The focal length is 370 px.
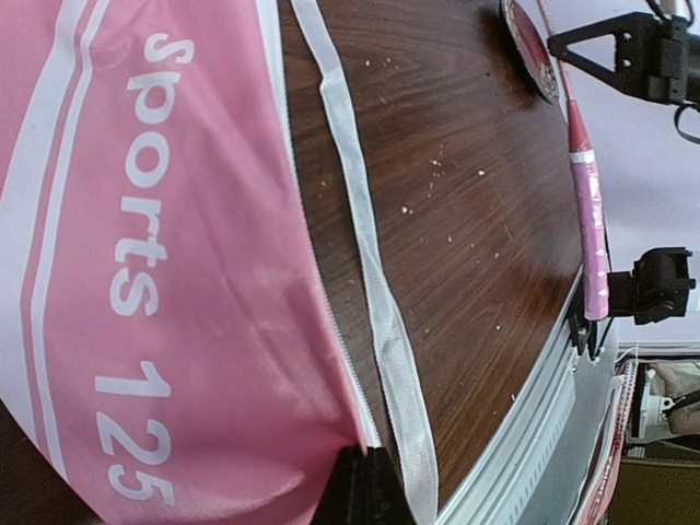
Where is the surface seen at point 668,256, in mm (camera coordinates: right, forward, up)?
(381, 344, 21)

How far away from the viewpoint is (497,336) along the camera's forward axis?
0.26 m

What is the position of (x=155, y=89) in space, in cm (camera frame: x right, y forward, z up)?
(-7.5, 11.0, 6.8)

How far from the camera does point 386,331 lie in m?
0.18

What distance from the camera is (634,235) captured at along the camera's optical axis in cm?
54.9

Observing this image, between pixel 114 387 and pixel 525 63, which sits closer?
pixel 114 387

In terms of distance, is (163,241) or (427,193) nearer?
(163,241)

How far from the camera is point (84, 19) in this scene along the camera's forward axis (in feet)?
0.28

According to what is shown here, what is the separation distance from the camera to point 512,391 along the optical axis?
0.28 meters

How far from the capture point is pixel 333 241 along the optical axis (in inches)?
6.53

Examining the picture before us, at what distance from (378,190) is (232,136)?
3.29 inches

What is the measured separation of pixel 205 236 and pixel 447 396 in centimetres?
16.9

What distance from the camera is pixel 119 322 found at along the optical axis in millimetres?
103

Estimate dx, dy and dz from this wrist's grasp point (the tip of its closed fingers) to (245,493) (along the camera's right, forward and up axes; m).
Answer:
(-0.044, 0.023, -0.029)

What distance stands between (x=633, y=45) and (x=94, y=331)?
1.137 ft

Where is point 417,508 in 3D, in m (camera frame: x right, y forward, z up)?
(0.035, 0.189, -0.141)

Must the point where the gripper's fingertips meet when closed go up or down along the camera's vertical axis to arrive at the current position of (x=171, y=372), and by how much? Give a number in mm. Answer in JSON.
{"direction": "up", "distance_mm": 19}

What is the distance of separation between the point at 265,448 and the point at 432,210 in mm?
161

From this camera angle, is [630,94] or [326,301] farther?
[630,94]

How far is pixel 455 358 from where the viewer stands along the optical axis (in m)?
0.22

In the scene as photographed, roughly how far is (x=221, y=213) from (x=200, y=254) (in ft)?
0.06

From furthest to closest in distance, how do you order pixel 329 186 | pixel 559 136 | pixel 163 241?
pixel 559 136
pixel 329 186
pixel 163 241

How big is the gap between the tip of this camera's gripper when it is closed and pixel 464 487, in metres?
0.18

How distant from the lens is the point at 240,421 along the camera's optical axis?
122 millimetres

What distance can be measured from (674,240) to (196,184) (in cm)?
73.2

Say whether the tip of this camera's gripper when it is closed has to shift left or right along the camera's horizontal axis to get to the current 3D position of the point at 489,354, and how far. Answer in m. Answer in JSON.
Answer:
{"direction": "right", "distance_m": 0.093}

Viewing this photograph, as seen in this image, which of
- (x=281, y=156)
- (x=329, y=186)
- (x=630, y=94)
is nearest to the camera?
(x=281, y=156)
